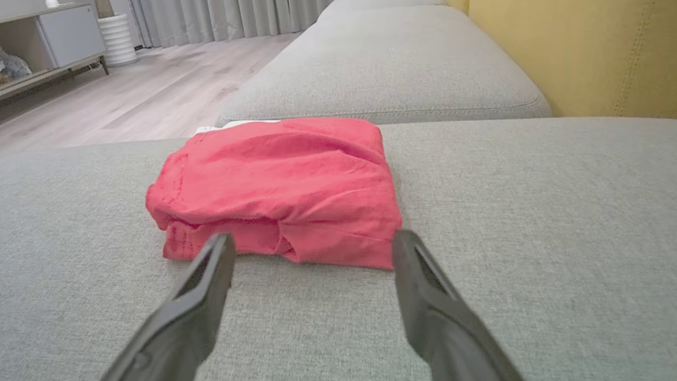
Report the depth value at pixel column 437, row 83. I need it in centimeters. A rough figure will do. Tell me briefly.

64 centimetres.

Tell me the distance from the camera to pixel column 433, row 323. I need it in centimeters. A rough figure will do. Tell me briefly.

Roughly 8 centimetres.

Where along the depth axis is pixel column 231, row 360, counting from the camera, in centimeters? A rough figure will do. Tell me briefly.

Looks like 19 centimetres.

